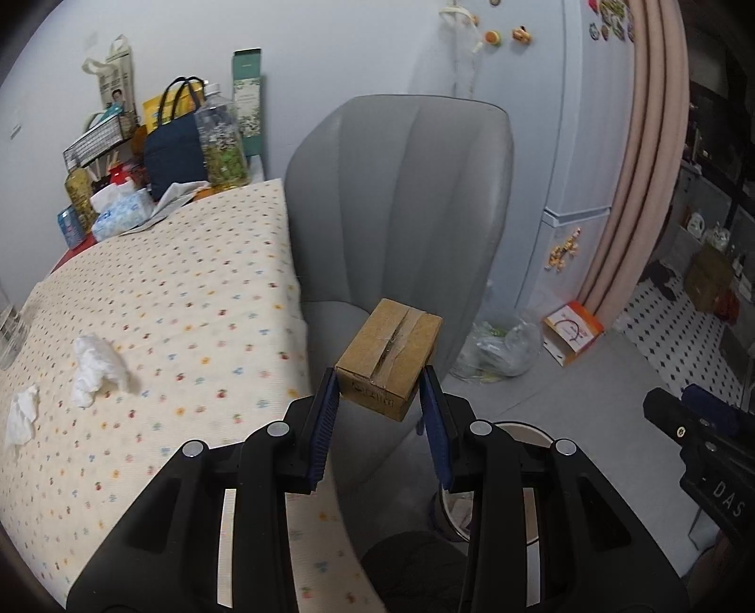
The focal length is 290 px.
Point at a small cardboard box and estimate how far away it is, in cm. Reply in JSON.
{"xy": [378, 369], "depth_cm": 11.2}
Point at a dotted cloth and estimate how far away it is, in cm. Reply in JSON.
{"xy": [195, 299], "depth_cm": 25.1}
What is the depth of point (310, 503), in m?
0.130
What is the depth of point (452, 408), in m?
0.092
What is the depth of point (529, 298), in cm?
92.7
